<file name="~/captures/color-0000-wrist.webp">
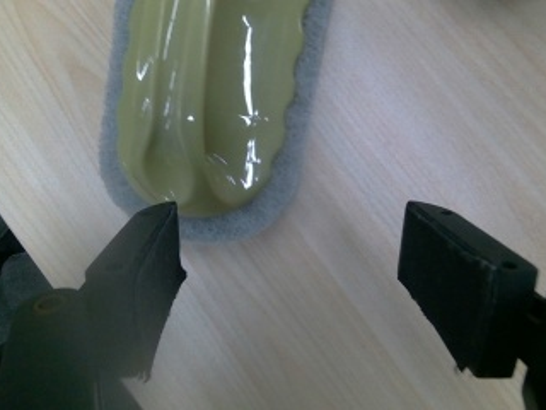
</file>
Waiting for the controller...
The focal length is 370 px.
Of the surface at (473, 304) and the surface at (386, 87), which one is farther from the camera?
surface at (386, 87)
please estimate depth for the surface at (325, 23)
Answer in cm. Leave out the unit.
15.2
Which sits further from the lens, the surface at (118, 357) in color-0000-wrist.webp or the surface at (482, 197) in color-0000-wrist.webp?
surface at (482, 197) in color-0000-wrist.webp
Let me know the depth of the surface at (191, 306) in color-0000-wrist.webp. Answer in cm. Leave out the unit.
16.7
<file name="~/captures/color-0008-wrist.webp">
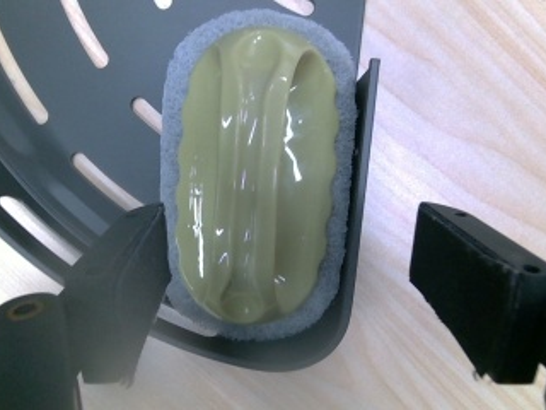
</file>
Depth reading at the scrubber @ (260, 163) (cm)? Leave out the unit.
12.9
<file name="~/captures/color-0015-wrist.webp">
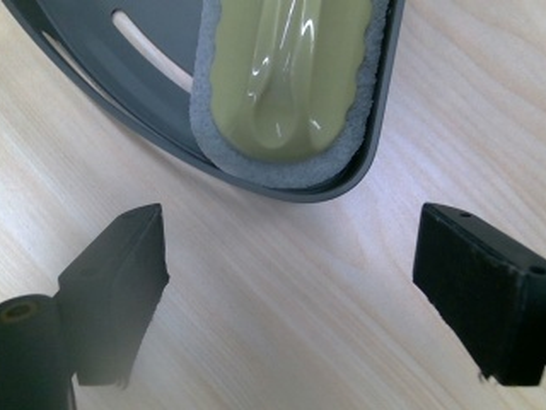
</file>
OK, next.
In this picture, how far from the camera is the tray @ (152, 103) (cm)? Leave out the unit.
18.6
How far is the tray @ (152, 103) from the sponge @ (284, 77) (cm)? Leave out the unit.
8.1
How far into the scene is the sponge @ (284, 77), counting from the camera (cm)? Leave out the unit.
13.9
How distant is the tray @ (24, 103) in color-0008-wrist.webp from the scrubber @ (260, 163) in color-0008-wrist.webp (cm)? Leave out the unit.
12.9
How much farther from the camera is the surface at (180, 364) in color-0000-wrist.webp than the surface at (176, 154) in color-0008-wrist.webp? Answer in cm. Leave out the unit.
2.5
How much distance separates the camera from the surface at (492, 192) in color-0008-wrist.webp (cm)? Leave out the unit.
17.9
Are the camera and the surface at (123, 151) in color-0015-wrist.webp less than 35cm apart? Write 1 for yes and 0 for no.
1
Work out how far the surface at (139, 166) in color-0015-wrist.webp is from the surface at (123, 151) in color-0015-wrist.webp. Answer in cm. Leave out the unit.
1.1
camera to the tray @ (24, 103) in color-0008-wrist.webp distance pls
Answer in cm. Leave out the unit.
17.4
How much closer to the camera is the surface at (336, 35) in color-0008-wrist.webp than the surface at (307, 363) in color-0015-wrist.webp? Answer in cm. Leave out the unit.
3.0
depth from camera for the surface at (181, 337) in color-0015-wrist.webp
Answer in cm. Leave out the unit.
19.9
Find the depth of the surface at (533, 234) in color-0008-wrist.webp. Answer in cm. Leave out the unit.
18.1
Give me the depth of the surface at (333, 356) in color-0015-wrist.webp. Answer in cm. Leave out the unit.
19.9
